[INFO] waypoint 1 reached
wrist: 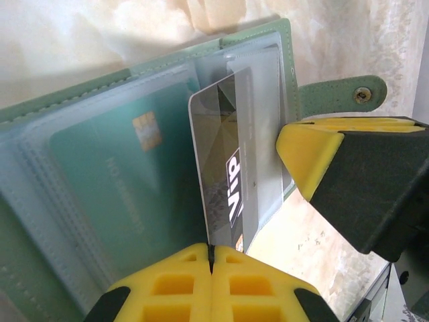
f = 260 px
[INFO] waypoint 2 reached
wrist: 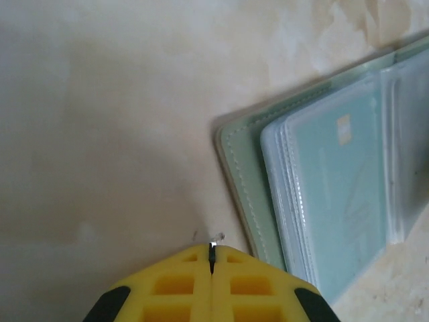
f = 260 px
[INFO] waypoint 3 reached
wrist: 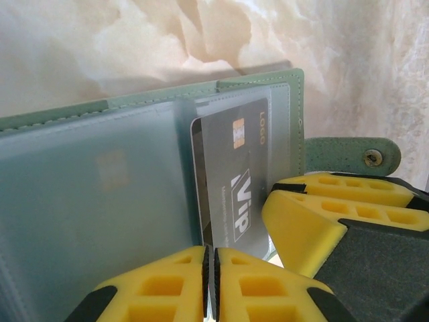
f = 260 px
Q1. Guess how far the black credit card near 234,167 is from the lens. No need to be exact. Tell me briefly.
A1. The black credit card near 234,167 sits about 11 centimetres away.

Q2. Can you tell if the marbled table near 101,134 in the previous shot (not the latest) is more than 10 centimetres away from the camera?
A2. no

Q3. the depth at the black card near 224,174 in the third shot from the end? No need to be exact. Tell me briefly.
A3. The depth is 10 centimetres.

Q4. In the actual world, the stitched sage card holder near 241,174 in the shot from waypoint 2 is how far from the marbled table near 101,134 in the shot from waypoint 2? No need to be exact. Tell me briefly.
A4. Straight line: 5 centimetres.

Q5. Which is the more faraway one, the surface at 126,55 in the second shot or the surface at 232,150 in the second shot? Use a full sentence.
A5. My answer is the surface at 232,150 in the second shot.

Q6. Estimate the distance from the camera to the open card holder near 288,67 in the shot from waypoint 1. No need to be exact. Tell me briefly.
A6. I'd say 14 centimetres.

